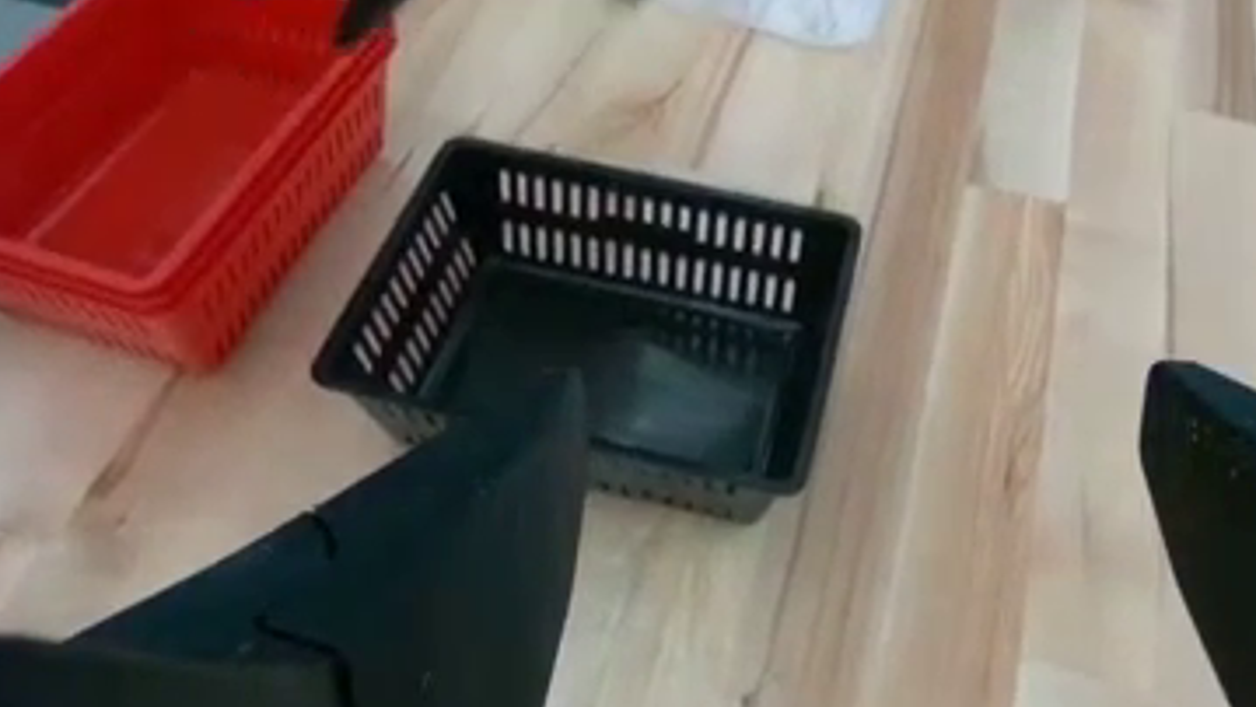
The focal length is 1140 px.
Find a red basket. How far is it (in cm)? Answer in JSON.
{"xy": [113, 194], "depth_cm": 45.0}
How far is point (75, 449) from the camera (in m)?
0.38
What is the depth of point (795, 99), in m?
0.53
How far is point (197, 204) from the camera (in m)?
0.45
